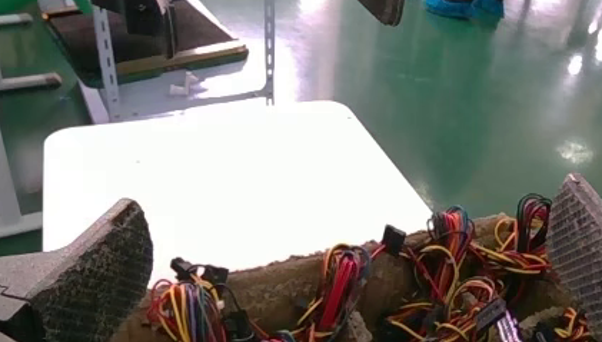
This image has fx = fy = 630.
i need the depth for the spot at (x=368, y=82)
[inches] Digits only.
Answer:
107.6
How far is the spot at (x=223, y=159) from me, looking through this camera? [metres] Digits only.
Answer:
1.034
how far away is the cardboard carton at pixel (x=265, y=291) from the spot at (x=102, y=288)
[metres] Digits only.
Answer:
0.352
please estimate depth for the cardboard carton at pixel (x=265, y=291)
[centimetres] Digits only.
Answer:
46.8
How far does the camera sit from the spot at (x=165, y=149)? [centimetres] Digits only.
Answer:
105.8
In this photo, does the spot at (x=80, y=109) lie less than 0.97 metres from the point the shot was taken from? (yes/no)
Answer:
No
